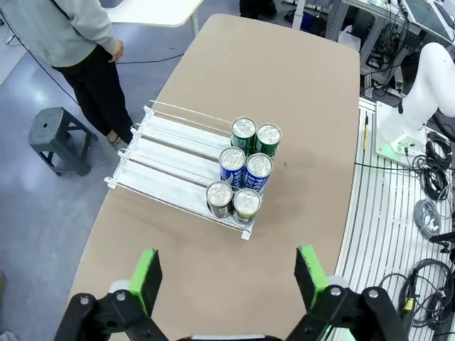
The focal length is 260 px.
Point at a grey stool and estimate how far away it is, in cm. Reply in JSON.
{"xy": [47, 136], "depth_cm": 123.0}
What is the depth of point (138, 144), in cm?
66.1
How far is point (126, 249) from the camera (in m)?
0.56
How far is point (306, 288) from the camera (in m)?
0.12
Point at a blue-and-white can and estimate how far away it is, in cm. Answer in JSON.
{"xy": [232, 159], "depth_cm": 49.6}
